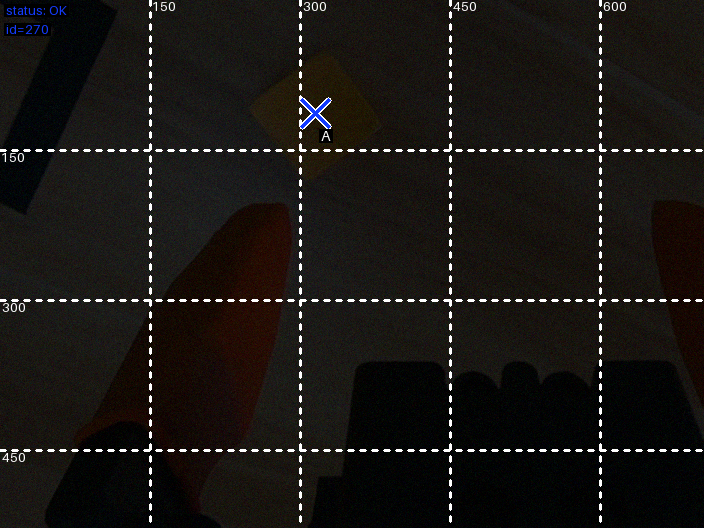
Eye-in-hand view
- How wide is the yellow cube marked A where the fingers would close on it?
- 4.5 cm.
